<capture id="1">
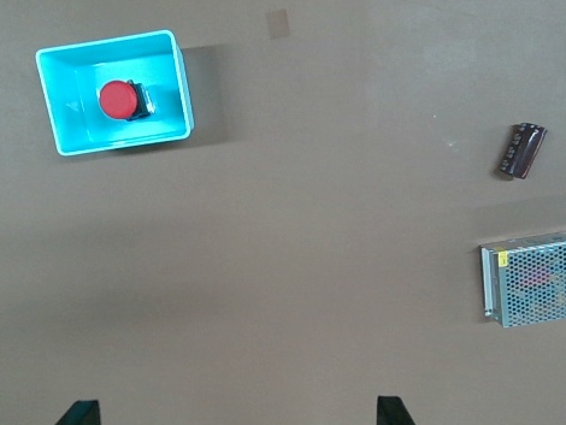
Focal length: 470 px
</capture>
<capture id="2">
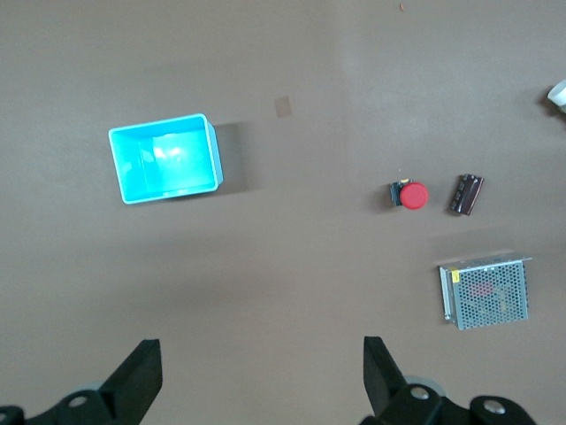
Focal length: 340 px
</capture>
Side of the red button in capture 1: left.
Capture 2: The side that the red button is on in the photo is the right.
